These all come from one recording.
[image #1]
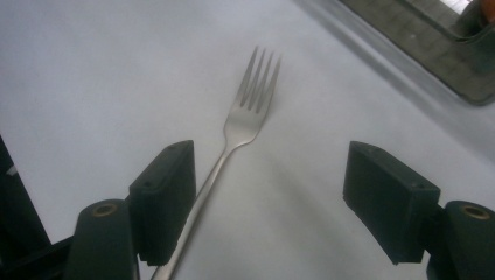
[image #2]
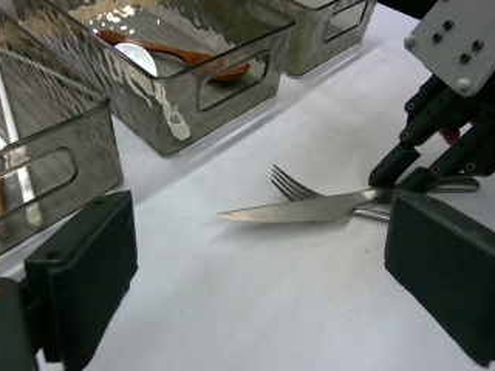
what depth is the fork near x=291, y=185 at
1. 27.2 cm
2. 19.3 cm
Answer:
1.
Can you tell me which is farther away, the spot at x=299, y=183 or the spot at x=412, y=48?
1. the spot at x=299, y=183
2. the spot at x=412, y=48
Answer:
1.
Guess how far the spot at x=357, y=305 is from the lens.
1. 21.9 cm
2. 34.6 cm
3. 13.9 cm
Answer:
1.
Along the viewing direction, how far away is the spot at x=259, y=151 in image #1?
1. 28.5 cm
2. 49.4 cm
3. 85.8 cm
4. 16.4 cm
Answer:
4.
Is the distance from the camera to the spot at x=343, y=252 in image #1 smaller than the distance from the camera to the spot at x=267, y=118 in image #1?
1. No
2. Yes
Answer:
2.
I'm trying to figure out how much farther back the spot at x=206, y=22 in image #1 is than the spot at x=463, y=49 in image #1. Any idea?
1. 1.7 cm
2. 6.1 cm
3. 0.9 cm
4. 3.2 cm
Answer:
2.
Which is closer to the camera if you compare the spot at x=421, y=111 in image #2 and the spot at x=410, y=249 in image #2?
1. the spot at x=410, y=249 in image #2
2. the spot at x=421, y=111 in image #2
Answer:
1.
